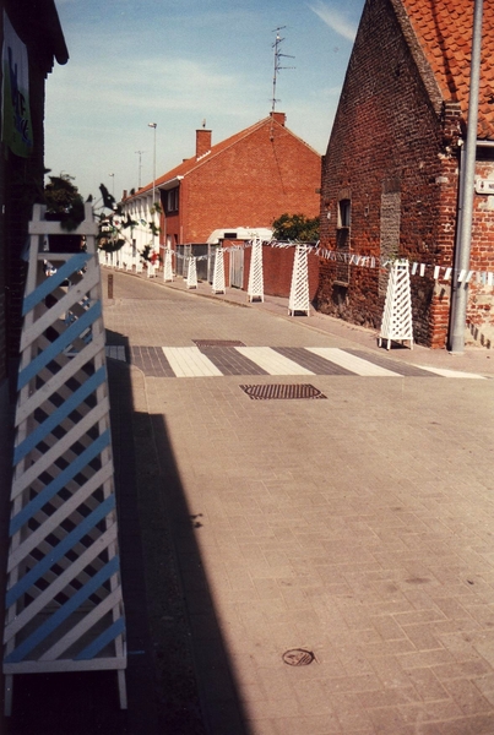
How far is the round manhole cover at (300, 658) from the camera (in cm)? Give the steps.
Opposite edges: (282, 658), (315, 655)
True span ≈ 16.4 cm
Apparent span = √((315 − 282)² + (658 − 655)²) = 33 px
Focal length ≈ 780 px
Depth = focal length × true span / apparent span = 780 × 16.4 / 33 = 387.6 cm
